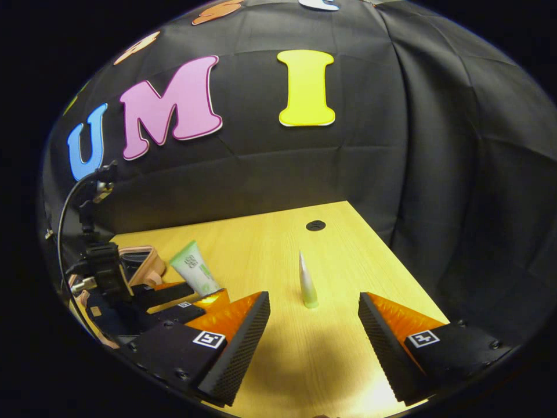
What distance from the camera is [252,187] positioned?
1.952 feet

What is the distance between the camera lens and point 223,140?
49.6 centimetres

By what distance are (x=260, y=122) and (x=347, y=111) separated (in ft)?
0.893

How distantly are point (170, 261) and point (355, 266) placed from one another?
13.15 inches

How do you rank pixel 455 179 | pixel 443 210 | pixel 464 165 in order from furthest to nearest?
pixel 443 210 → pixel 455 179 → pixel 464 165

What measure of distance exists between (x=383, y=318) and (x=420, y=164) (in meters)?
0.680

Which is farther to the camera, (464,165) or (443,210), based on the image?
(443,210)

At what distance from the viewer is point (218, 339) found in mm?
66

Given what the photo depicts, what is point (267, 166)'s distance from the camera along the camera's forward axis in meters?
0.559

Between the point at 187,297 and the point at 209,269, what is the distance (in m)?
0.111

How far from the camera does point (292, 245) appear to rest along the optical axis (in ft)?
1.514

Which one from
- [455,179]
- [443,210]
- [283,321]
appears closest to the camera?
[283,321]

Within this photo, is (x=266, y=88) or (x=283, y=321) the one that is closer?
(x=283, y=321)

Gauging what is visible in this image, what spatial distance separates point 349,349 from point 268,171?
544 mm

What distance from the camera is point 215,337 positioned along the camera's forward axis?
0.068m

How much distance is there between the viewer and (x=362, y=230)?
463 millimetres

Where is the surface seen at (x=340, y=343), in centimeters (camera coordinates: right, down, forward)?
(7.7, 21.6, 18.5)

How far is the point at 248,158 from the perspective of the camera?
53.7cm

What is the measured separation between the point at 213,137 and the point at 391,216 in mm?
763

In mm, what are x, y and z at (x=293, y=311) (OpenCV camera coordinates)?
(19, 192, 265)

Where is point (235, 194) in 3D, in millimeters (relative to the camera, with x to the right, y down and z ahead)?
(-142, -53, 604)

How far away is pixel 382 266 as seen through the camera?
31.7 centimetres
